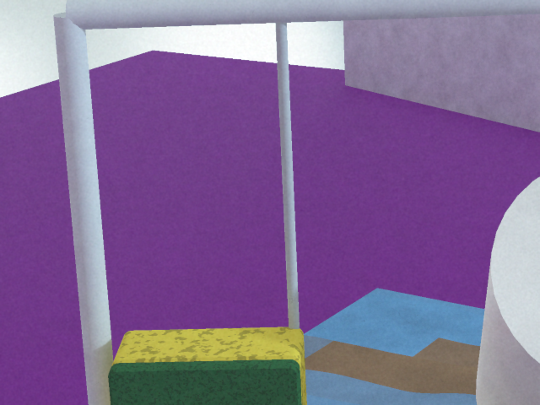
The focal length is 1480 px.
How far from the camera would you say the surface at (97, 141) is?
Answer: ~520cm
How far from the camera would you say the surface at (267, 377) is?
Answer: ~49cm
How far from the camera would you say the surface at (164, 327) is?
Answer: ~353cm
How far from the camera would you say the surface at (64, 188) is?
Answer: ~467cm
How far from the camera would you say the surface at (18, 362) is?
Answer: ~337cm
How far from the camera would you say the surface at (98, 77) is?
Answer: ~618cm
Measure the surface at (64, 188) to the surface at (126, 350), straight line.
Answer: ~420cm
